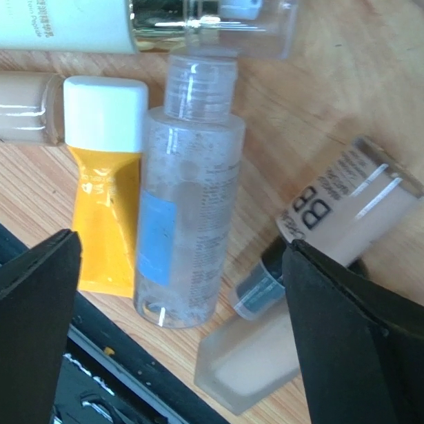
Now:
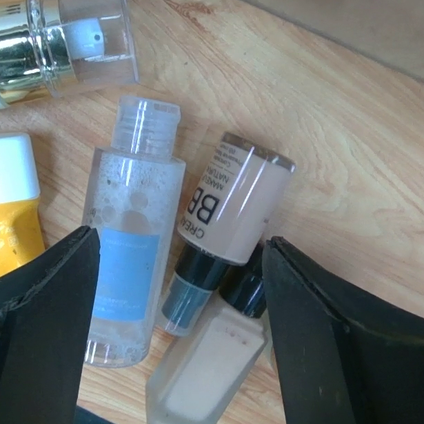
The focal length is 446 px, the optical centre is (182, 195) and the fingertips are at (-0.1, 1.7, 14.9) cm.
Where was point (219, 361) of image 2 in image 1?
[278, 354]
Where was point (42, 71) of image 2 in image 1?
[186, 26]
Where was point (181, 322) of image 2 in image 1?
[251, 306]
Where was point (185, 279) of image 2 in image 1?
[266, 269]
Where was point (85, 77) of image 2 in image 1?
[227, 40]
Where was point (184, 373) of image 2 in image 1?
[241, 353]
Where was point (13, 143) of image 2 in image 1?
[129, 93]
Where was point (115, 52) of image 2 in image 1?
[268, 19]
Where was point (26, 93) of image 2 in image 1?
[162, 45]
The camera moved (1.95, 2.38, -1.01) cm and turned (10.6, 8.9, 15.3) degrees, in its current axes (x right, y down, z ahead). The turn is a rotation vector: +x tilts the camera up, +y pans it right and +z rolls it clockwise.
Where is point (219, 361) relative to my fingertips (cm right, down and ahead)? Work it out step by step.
Match in image 1: (278, 354)
Lens distortion: small
Corrected for the turn = (278, 354) rotated by (-10.6, -8.9, -15.3) degrees = (264, 423)
Disparity in y = 423 - 361 = 62 px
Pixels from centre = 423 - 195 = 228 px
Depth = (focal length * move down - pixels from centre * move ahead) / disparity = (446 * 2.38 - 228 * (-1.01)) / 62 = (1061.48 - (-230.28)) / 62 = 1291.76 / 62 = 20.8 cm
Right of the camera = (x - centre x) * depth / focal length = (219 - 182) * 20.8 / 446 = 1.7 cm
Down from the camera = (y - centre y) * depth / focal length = (361 - 195) * 20.8 / 446 = 7.7 cm
Offset = (right, down, depth) - fingertips = (1.7, 7.7, 20.8) - (-0.1, 1.7, 14.9) = (1.8, 6.0, 5.9) cm
Would the fingertips close on that exact spot? no
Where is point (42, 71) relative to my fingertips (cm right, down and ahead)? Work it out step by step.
Match in image 1: (186, 26)
Lens distortion: small
Corrected for the turn = (186, 26) rotated by (-10.6, -8.9, -15.3) degrees = (86, 126)
Disparity in y = 126 - 71 = 55 px
Pixels from centre = 126 - 195 = -69 px
Depth = (focal length * move down - pixels from centre * move ahead) / disparity = (446 * 2.38 - (-69) * (-1.01)) / 55 = (1061.48 - 69.69) / 55 = 991.79 / 55 = 18.0 cm
Right of the camera = (x - centre x) * depth / focal length = (42 - 182) * 18.0 / 446 = -5.7 cm
Down from the camera = (y - centre y) * depth / focal length = (71 - 195) * 18.0 / 446 = -5.0 cm
Offset = (right, down, depth) - fingertips = (-5.7, -5.0, 18.0) - (-0.1, 1.7, 14.9) = (-5.6, -6.7, 3.1) cm
Would the fingertips close on that exact spot? no
